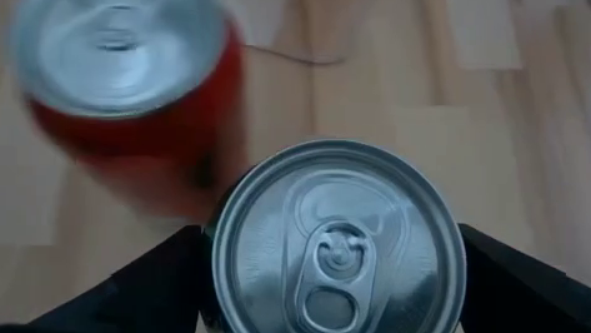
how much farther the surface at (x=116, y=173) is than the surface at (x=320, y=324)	3.2 centimeters
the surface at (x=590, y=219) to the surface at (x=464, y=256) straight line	18.8 centimeters
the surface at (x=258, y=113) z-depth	23.6 centimeters
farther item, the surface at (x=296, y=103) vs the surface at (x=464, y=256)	The surface at (x=296, y=103)
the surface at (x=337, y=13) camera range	26.8 centimeters
